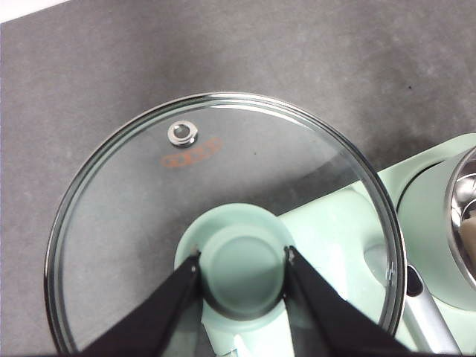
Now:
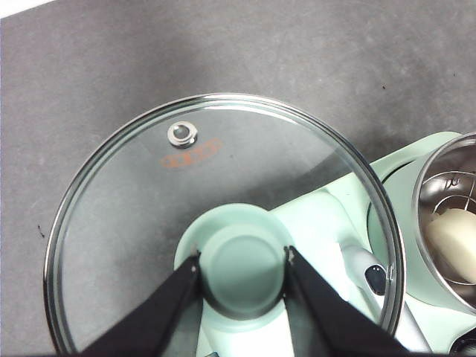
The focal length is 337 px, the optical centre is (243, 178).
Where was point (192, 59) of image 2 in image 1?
[217, 56]
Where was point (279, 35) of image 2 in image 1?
[304, 33]
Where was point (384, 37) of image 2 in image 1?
[411, 36]
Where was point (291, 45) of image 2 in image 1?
[317, 43]
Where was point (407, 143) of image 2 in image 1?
[434, 144]
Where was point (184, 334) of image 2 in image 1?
on the gripper
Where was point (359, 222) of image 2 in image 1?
hidden
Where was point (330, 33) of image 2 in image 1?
[356, 32]
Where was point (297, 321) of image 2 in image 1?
on the gripper
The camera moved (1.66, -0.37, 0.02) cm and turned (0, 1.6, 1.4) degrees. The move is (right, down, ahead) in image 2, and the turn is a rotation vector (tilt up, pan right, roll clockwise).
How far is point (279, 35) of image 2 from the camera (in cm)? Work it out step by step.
In image 1: (304, 33)
Lens distortion: small
With the camera's turn undone = (304, 33) rotated by (0, -1.6, -1.4) degrees = (291, 32)
Shift in x = 291 - 279 = 12 px
Pixels from centre = 291 - 243 = 48 px
Depth = (focal length × move right - pixels from centre × move ahead) / shift = (337 × 1.66 - 48 × 0.02) / 12 = (559.42 - 0.96) / 12 = 558.46 / 12 = 46.5 cm
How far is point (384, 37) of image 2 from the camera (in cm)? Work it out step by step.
In image 1: (411, 36)
Lens distortion: small
With the camera's turn undone = (411, 36) rotated by (0, -1.6, -1.4) degrees = (396, 34)
Shift in x = 396 - 384 = 12 px
Pixels from centre = 396 - 243 = 153 px
Depth = (focal length × move right - pixels from centre × move ahead) / shift = (337 × 1.66 - 153 × 0.02) / 12 = (559.42 - 3.06) / 12 = 556.36 / 12 = 46.4 cm
